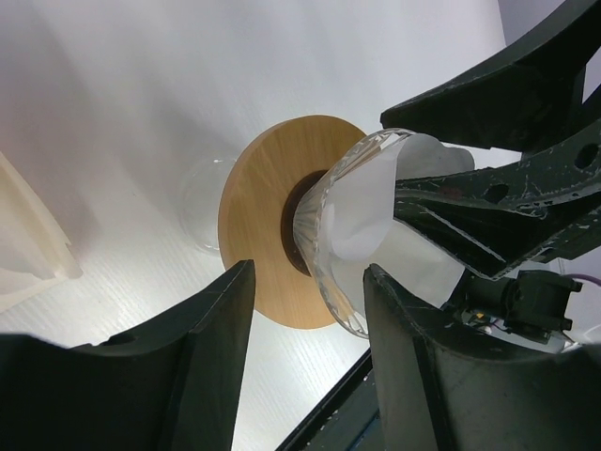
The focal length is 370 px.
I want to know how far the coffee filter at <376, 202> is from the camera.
Approximately 13.8 centimeters.

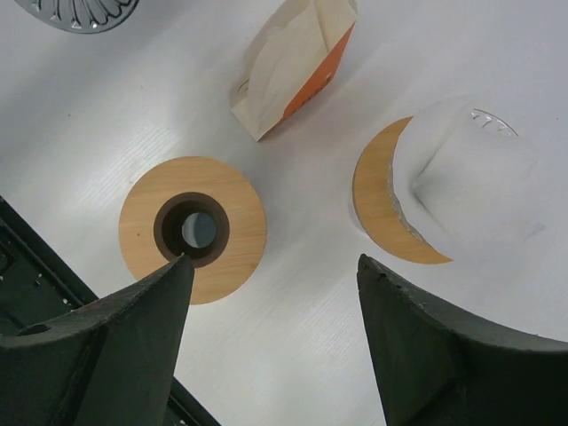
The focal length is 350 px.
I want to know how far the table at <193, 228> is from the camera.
Approximately 30.9 centimeters.

